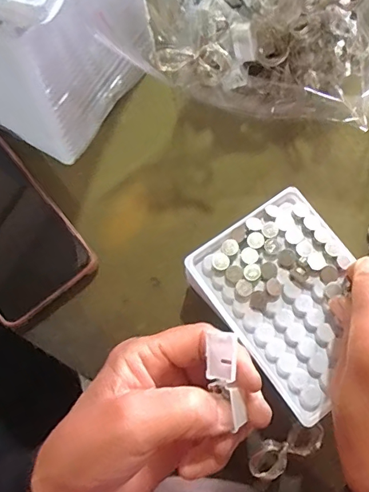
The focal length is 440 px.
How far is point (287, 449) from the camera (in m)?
0.27
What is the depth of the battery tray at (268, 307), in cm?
28.7
